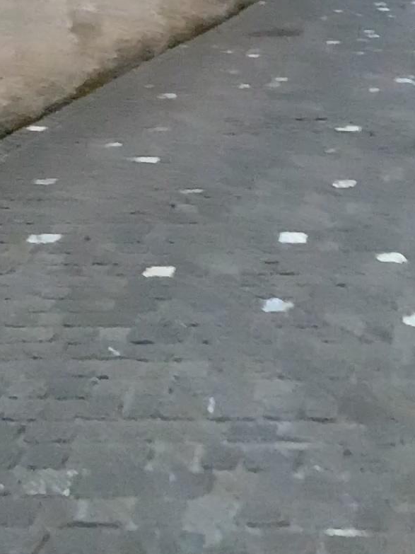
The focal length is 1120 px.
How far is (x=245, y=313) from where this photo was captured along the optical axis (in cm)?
319

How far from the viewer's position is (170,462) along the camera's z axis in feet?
7.98

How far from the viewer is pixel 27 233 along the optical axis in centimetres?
401

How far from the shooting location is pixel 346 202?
410 cm

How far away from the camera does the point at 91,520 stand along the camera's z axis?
88.1 inches

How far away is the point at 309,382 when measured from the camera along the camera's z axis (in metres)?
2.76

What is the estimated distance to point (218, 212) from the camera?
4.08m
